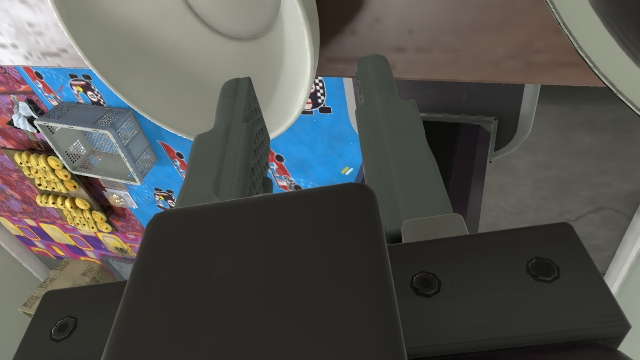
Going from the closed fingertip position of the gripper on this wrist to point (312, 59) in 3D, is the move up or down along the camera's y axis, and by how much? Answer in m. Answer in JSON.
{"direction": "up", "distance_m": 0.027}

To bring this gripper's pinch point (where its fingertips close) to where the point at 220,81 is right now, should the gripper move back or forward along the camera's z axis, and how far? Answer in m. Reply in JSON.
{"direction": "forward", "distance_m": 0.130}

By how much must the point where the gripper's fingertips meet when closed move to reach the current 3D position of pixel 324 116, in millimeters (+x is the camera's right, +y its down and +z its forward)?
(18, -174, 1236)

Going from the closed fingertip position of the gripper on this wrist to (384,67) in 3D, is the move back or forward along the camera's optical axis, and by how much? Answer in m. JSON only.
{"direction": "back", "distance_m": 0.020}

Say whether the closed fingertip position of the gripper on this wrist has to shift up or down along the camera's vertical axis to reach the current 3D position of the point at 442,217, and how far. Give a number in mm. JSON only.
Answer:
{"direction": "down", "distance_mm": 36}

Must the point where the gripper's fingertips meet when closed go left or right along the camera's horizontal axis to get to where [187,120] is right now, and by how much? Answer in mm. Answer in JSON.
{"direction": "left", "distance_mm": 81}

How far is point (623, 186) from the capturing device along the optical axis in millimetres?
1211

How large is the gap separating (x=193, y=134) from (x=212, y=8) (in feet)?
0.261

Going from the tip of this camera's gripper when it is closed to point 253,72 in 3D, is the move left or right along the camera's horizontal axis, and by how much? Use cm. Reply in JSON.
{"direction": "left", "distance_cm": 3.9}

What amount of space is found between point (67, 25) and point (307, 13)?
0.145 metres

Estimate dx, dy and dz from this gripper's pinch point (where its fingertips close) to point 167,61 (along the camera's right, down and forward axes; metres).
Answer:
(-0.095, -0.048, 0.127)

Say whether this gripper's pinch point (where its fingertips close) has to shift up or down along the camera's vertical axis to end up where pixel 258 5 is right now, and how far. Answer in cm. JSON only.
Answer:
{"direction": "up", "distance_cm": 7.6}

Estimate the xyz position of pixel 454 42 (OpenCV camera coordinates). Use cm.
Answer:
(7.5, -7.7, 24.5)

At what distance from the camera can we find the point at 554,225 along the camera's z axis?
0.237 feet

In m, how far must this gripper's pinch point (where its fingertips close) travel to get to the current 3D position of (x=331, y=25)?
0.126

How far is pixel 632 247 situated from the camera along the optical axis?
1.249 metres

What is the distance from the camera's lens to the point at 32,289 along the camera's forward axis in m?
3.403

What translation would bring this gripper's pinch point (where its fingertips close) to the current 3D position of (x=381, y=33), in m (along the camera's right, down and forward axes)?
(0.040, -0.058, 0.100)

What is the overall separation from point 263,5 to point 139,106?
9.8 cm

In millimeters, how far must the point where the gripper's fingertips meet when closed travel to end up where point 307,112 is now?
1262
